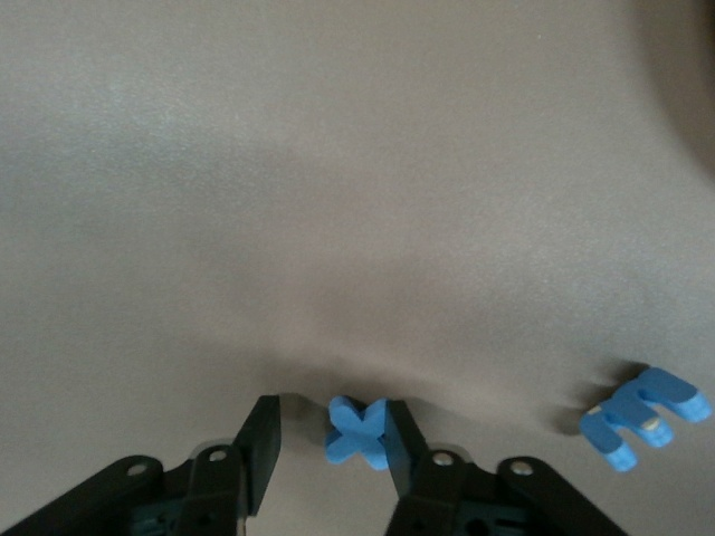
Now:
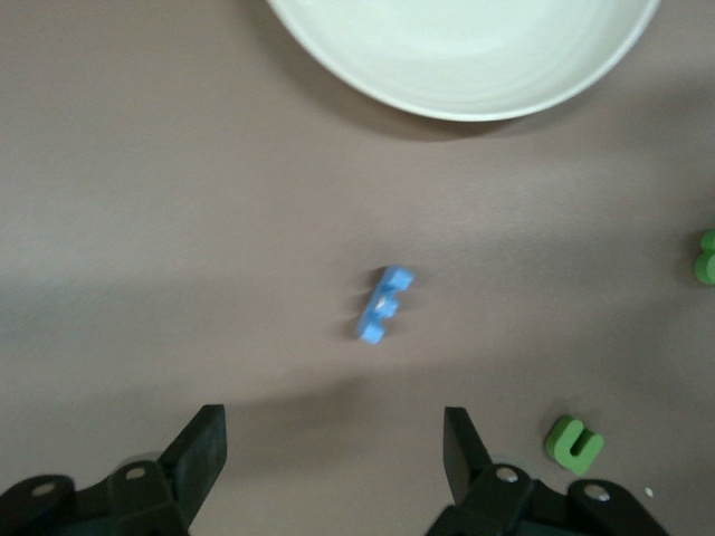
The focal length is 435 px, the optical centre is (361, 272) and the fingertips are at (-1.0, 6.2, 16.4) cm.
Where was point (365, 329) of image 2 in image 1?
[616, 449]
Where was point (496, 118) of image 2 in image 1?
out of view
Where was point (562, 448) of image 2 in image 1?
out of view
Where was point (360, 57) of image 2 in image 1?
out of view
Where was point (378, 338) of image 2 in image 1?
[628, 467]
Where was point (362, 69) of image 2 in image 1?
out of view
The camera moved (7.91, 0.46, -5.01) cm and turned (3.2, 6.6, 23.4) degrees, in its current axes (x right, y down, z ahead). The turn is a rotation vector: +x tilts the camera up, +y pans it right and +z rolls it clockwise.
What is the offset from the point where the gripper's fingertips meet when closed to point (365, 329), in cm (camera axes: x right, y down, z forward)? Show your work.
Match in image 1: (616, 449)
Lens distortion: small
With the camera's turn undone = (616, 449) rotated by (-3.2, -6.6, -23.4) degrees = (608, 363)
Shift in x = 608 - 365 = 243 px
Pixels from centre = 608 - 361 = 247 px
Depth = (focal length · move right - pixels from centre · move ahead) / shift = (435 · 7.91 - 247 · (-5.01)) / 243 = (3440.85 - (-1237.47)) / 243 = 4678.32 / 243 = 19.3 cm
Right of the camera = (x - centre x) · depth / focal length = (365 - 361) · 19.3 / 435 = 0.2 cm
Down from the camera = (y - centre y) · depth / focal length = (329 - 272) · 19.3 / 435 = 2.5 cm
From the fingertips = (right, down, depth) - fingertips = (0.2, 2.5, 19.3) - (-1.0, 6.2, 16.4) = (1.2, -3.7, 2.9) cm
Would closing now pinch that exact spot? no
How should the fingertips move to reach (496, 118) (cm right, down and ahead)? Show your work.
Match in image 1: out of view, so can't triangulate
Estimated depth ≈ 19.1 cm
Right of the camera = (x - centre x) · depth / focal length = (496 - 361) · 19.1 / 435 = 5.9 cm
Down from the camera = (y - centre y) · depth / focal length = (118 - 272) · 19.1 / 435 = -6.8 cm
From the fingertips = (right, down, depth) - fingertips = (5.9, -6.8, 19.1) - (-1.0, 6.2, 16.4) = (6.9, -13.0, 2.7) cm
Would closing now pinch that exact spot? no
